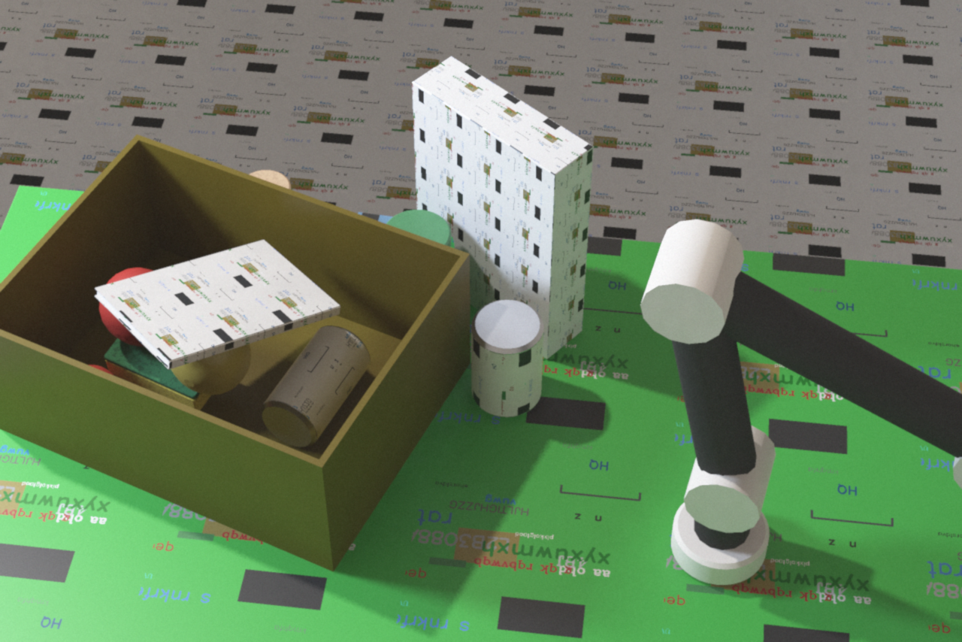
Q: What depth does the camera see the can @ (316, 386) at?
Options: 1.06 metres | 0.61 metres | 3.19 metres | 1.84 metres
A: 1.84 metres
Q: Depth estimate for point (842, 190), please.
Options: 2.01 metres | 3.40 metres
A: 3.40 metres
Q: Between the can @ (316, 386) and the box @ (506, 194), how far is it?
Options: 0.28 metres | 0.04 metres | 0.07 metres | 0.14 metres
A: 0.28 metres
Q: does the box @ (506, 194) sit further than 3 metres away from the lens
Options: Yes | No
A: No
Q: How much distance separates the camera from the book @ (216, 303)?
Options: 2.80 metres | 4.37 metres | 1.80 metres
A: 1.80 metres
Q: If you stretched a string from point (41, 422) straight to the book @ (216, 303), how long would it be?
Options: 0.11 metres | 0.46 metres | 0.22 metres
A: 0.22 metres
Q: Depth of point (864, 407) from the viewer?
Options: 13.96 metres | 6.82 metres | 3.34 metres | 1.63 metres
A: 1.63 metres
